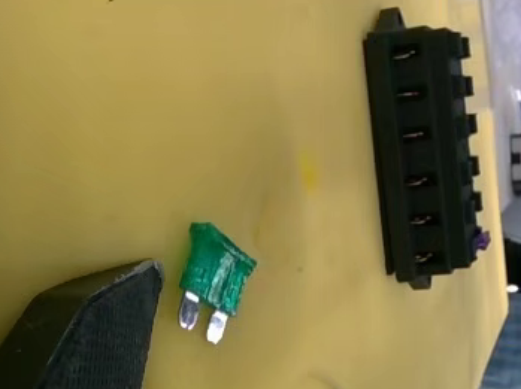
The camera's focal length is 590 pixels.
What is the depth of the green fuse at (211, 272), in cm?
11.6
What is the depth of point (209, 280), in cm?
11.2
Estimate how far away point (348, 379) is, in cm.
18.4
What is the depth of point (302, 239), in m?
0.157
